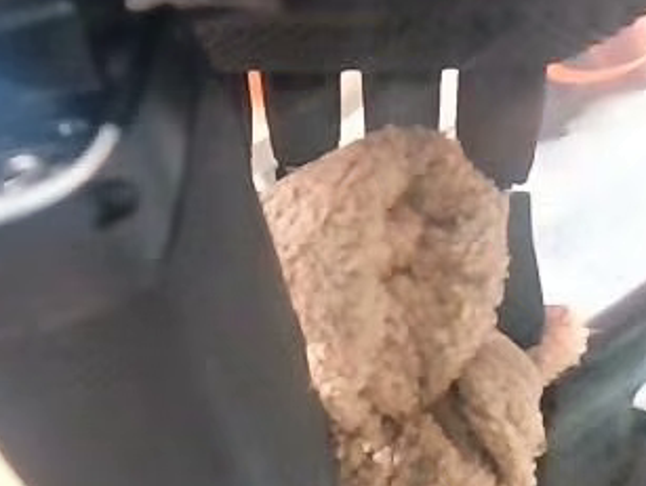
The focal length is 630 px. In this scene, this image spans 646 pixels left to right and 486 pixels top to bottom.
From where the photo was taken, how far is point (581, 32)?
6.6cm

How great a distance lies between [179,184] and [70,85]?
1.3cm

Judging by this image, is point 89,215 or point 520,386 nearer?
point 89,215

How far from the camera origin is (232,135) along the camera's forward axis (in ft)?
0.222

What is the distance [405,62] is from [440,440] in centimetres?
5.4

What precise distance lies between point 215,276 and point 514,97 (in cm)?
6.1

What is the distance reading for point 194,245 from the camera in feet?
0.205

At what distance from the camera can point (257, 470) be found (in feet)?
0.252

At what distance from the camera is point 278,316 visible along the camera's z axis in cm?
7.6

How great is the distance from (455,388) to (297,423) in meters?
0.026

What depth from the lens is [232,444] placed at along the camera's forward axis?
73mm

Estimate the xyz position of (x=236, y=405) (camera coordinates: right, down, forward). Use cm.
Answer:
(-1.0, 1.8, 7.2)

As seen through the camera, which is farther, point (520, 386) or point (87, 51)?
point (520, 386)

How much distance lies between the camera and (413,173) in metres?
0.091

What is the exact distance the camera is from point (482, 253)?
91 mm

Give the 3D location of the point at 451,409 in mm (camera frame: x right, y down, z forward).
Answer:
(19, 25, 94)

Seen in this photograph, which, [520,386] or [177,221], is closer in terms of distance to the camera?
[177,221]

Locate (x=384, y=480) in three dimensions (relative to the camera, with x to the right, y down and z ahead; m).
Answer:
(0.009, 0.034, 0.091)

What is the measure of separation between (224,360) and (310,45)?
0.035 m

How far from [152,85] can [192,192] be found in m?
0.011

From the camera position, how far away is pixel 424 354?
0.090m
